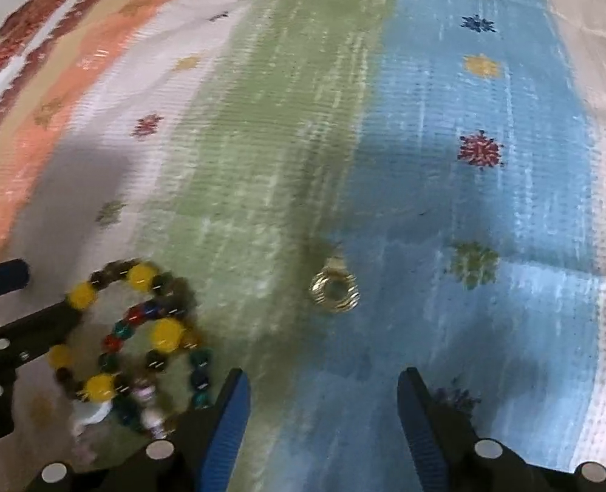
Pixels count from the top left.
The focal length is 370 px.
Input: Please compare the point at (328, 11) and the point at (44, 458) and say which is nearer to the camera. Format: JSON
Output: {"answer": "point at (44, 458)"}
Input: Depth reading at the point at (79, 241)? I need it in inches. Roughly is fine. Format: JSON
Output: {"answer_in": 8}
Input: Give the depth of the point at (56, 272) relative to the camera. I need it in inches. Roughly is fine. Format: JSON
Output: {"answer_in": 7}
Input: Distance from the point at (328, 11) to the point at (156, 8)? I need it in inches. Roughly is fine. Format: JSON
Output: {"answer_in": 8}
